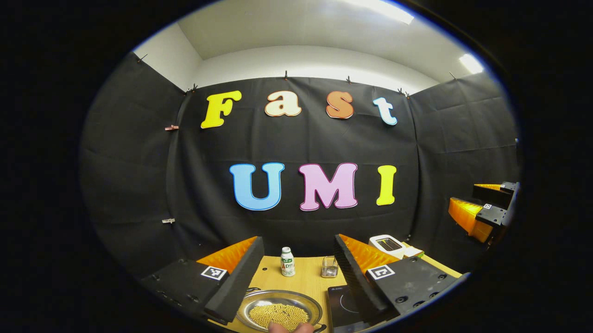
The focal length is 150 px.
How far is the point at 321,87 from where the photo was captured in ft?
2.99

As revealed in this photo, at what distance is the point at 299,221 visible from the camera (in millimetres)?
819

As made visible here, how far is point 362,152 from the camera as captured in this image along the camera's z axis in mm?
857

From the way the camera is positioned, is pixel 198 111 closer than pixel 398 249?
No

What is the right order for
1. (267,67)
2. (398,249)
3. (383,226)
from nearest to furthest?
(398,249)
(383,226)
(267,67)

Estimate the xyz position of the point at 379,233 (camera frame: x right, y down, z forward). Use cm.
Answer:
(56.4, 49.4, 79.3)

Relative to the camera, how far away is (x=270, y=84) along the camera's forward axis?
0.91 meters

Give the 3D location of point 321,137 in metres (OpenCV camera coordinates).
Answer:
(0.158, -0.220, 0.870)

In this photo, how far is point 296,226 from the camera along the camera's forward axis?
815 mm

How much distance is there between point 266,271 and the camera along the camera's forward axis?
1.868 ft

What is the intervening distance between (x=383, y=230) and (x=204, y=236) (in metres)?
1.21

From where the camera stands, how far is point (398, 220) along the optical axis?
2.631 feet

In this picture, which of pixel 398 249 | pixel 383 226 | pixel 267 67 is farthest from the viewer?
pixel 267 67

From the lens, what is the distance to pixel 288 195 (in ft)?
2.74

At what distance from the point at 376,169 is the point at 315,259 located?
0.72 m

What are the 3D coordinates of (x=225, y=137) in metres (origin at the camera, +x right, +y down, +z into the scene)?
(-0.454, -0.236, 0.868)

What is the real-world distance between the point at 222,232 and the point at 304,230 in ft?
1.74

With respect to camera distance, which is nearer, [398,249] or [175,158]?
[398,249]

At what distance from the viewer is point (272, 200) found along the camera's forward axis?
83.0 centimetres

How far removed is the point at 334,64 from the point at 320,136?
0.91m

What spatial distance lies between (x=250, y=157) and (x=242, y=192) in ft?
0.78

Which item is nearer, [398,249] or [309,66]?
[398,249]

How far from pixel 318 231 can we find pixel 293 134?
0.68 metres
